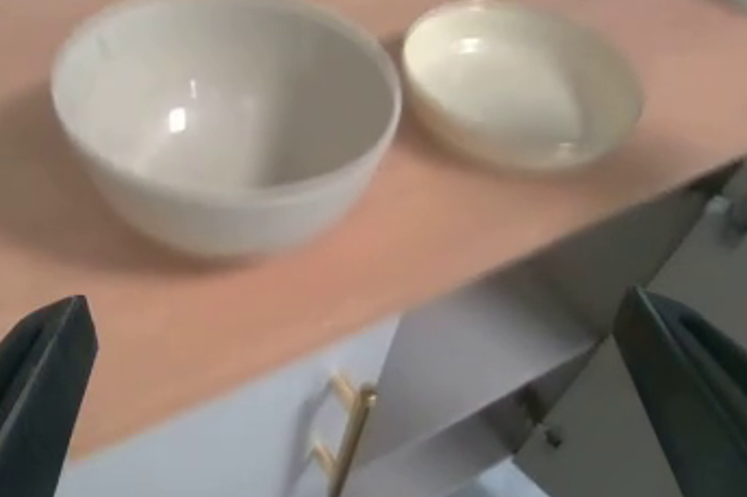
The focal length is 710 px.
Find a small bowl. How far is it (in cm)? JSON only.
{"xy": [522, 85], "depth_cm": 43.9}
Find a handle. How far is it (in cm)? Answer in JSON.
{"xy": [359, 396], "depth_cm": 41.9}
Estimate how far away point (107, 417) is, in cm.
28.6
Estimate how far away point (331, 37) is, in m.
0.339
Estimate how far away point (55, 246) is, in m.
0.330
